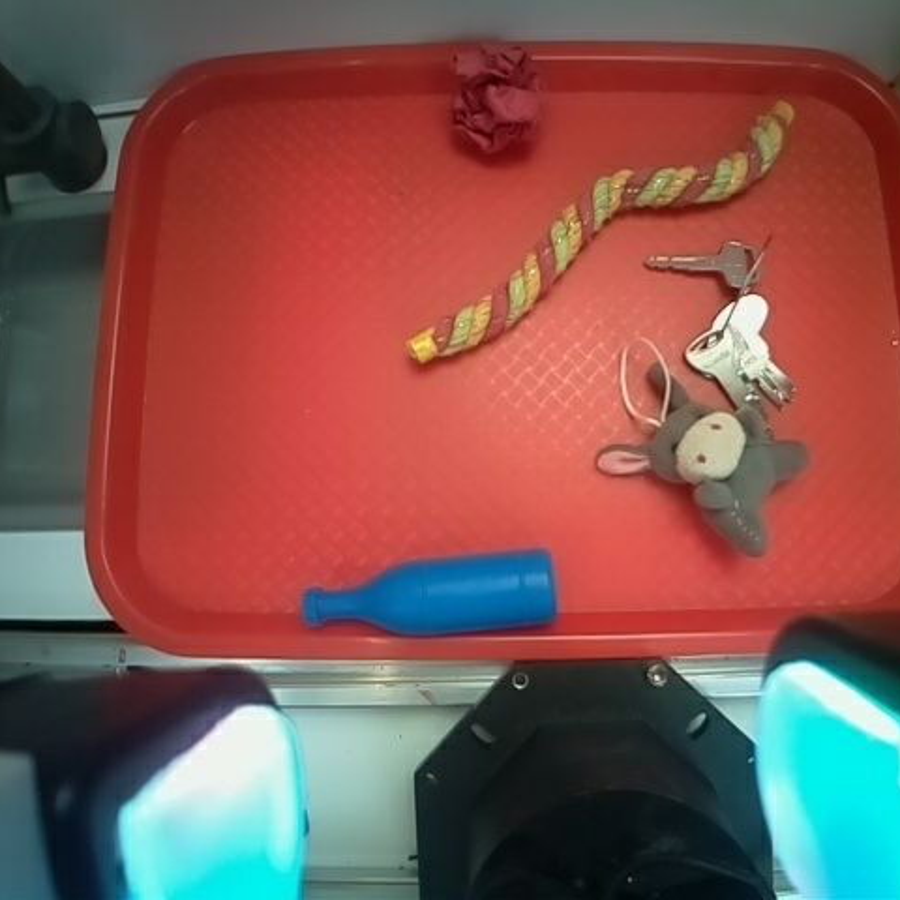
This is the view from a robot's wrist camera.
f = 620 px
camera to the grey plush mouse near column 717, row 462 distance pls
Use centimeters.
I'd estimate 25.9 cm.
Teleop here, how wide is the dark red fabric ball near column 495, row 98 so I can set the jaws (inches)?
About 1.6 in.
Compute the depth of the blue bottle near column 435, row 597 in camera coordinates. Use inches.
Estimated at 10.1 in.
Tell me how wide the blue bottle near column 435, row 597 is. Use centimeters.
Approximately 3.1 cm.
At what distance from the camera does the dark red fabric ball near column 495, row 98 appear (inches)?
Roughly 11.2 in from the viewpoint.
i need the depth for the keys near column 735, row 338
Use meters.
I'd estimate 0.294 m.
